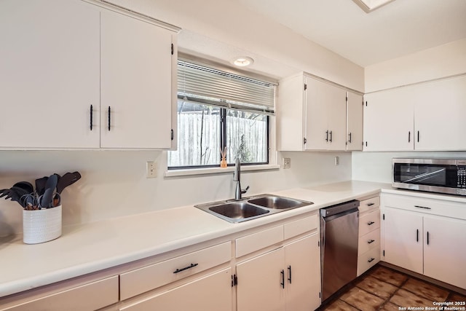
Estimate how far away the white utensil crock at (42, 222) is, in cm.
104.6
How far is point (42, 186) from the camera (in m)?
1.120
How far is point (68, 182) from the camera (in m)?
1.201
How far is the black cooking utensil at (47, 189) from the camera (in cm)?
108.1
